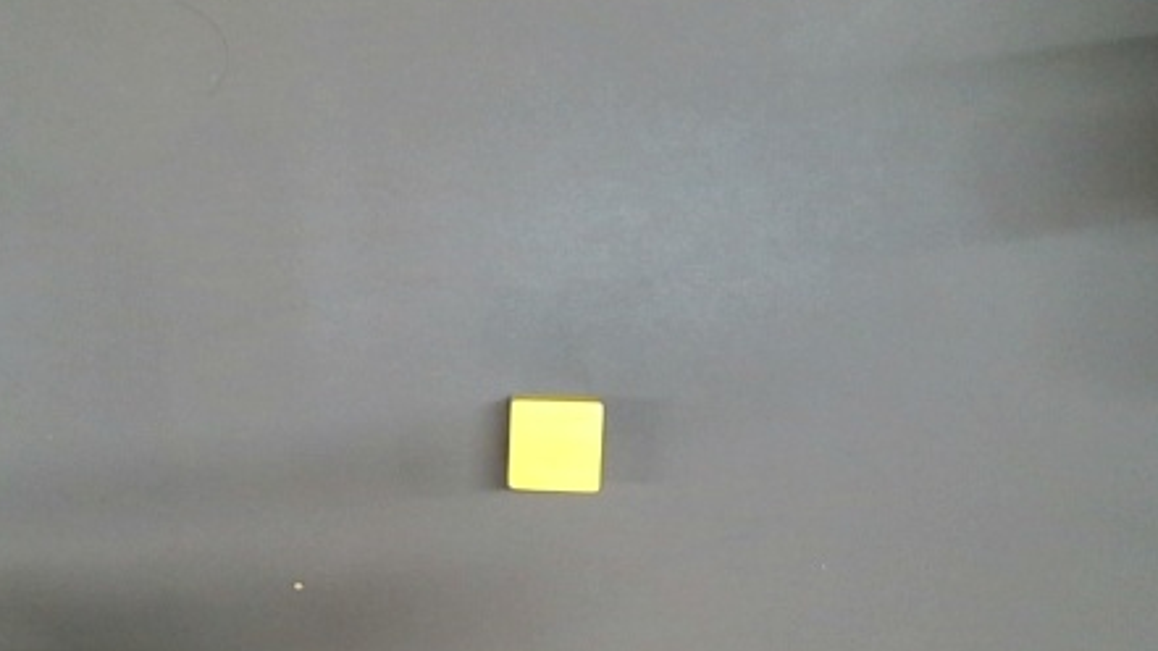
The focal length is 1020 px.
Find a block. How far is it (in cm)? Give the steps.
Pixel: (555, 447)
Edges: (505, 444), (607, 444)
Apparent size = 607 - 505 = 102 px
True size: about 5.5 cm
Depth = focal length * true size / apparent size = 1020 * 5.5 / 102 = 55.0 cm
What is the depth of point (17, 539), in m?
0.611
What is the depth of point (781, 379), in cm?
58.6
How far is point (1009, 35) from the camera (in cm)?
56.2
